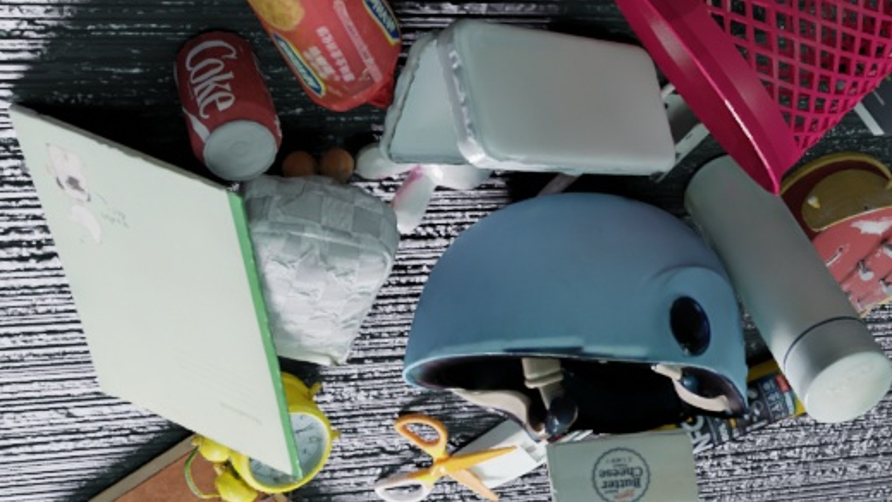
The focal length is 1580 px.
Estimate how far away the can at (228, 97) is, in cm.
96.1
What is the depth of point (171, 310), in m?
1.015
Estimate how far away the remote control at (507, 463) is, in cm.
131.1
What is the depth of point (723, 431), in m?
1.314
